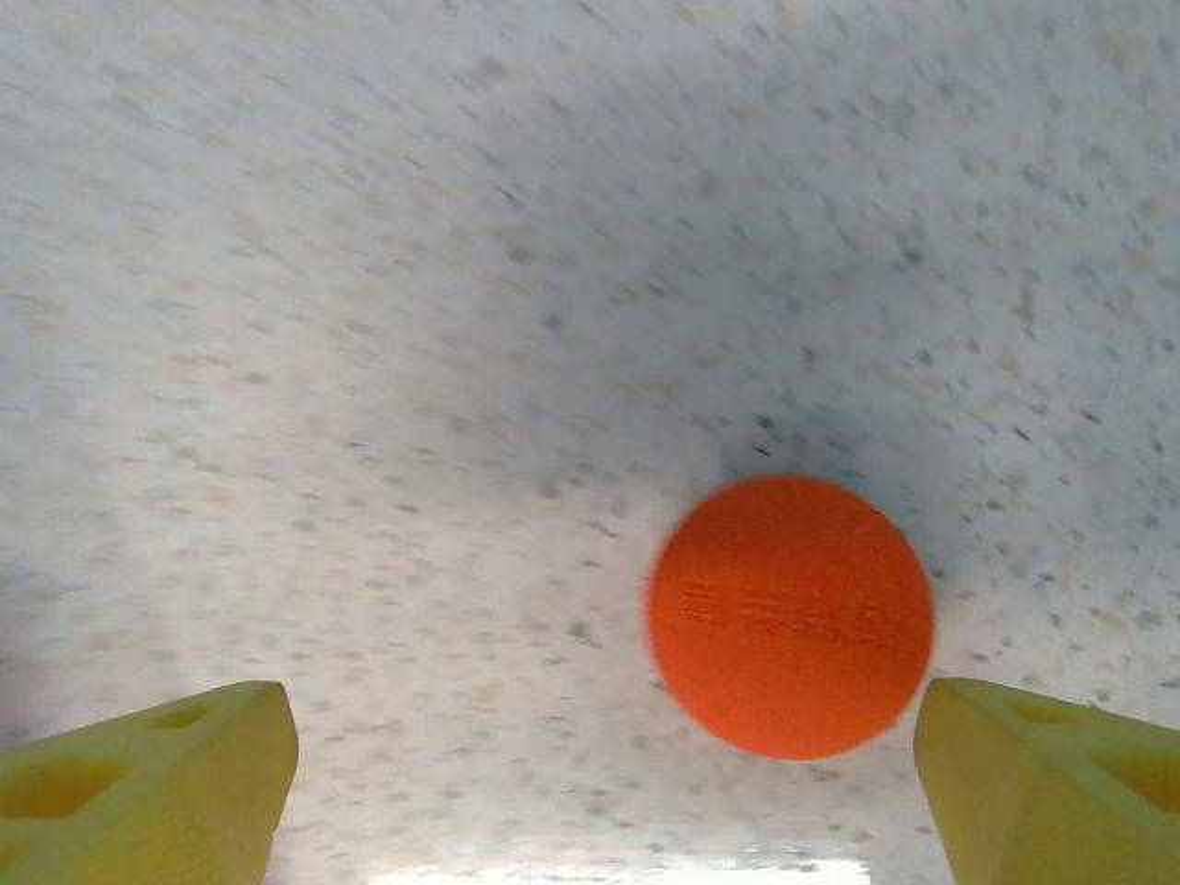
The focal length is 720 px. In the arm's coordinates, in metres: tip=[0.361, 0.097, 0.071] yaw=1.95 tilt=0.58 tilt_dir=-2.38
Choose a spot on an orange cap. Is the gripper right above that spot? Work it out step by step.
Orange cap: at (793, 603)
Going straight down, the gripper lands at: (656, 654)
Gap right in the image ≈ 0.024 m
Gap up in the image ≈ 0.010 m
Image right, in the arm's axes = (cos(yaw), sin(yaw)) = (cos(1.95), sin(1.95)) = (-0.370, 0.929)
Image up, in the arm's axes = (-sin(yaw), cos(yaw)) = (-0.929, -0.370)
Move = gap right × image right + gap up × image up = 0.024 × (-0.370, 0.929) + 0.010 × (-0.929, -0.370) = (-0.018, 0.019) m
New position = tip + move = (0.361, 0.097) + (-0.018, 0.019) = (0.343, 0.116) m
Distance to move = √((-0.018)² + 0.019²) = 0.026 m
Lined up (within 0.02 m)? 0.026 ≥ 0.02, so no
